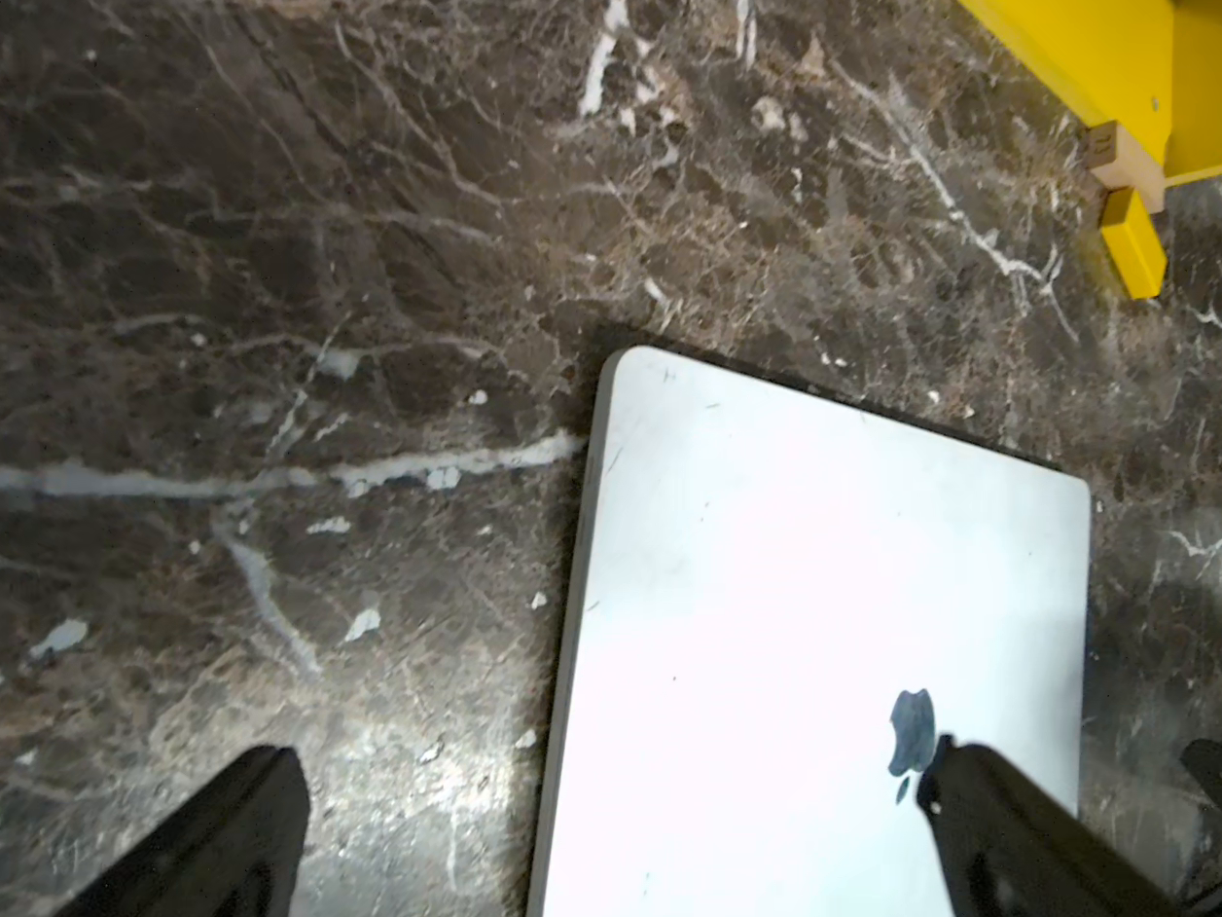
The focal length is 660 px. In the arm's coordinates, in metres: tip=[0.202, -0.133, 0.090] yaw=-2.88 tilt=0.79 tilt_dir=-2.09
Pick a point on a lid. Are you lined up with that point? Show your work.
Lid: pixel (790, 604)
Where the gripper would land if it went straight down: (429, 643)
Error right in the image ≈ 0.113 m
Error up in the image ≈ -0.003 m
Image right, in the arm's axes = (cos(yaw), sin(yaw)) = (cos(-2.88), sin(-2.88)) = (-0.966, -0.259)
Image up, in the arm's axes = (-sin(yaw), cos(yaw)) = (0.259, -0.966)
Move = error right × image right + error up × image up = 0.113 × (-0.966, -0.259) + (-0.003) × (0.259, -0.966) = (-0.110, -0.026) m
Goal = tip + move = (0.202, -0.133) + (-0.110, -0.026) = (0.092, -0.159) m
Length of the move = √((-0.110)² + (-0.026)²) = 0.113 m
Lined up (within 0.02 m)? 0.113 ≥ 0.02, so no
